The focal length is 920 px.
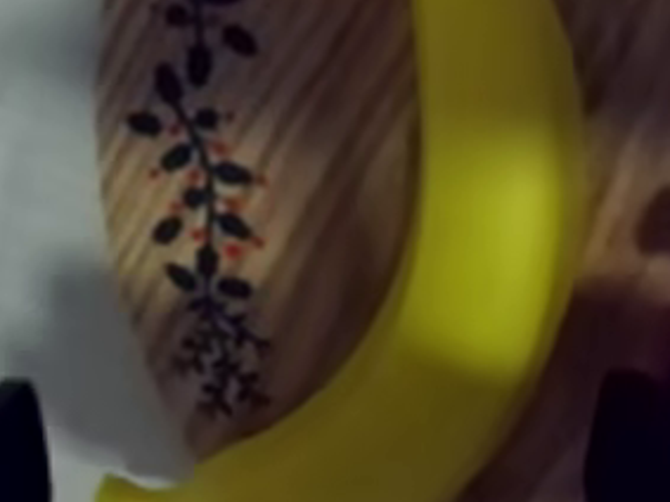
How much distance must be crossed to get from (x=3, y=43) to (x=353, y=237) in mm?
95

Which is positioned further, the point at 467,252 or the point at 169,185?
the point at 169,185

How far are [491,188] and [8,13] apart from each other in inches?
4.77

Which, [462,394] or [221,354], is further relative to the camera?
[221,354]

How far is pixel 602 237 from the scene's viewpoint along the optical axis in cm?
18.8

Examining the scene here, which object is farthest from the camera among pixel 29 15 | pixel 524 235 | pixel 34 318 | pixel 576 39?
pixel 34 318

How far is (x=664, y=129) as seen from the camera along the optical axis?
0.18 metres

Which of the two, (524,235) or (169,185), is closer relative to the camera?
(524,235)

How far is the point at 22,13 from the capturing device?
7.84 inches

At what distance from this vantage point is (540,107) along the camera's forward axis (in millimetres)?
152

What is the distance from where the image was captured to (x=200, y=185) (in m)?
0.19

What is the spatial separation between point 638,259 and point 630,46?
0.148ft

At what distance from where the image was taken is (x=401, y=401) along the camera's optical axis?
167 mm

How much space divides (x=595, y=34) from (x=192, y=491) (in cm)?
12.7

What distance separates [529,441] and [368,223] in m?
0.06

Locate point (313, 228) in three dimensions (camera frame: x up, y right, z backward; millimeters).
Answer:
(5, -4, -191)

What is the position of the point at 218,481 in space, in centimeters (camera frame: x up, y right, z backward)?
(-4.9, -2.4, -18.8)

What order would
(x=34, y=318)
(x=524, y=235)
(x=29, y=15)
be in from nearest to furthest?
(x=524, y=235), (x=29, y=15), (x=34, y=318)

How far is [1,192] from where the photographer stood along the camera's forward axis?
214mm

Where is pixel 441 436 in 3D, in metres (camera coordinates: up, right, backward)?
(-0.035, 0.020, -0.168)

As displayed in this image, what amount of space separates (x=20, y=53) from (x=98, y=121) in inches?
1.31

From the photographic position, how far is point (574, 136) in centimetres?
15.9

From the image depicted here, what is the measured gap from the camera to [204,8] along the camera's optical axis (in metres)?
0.18
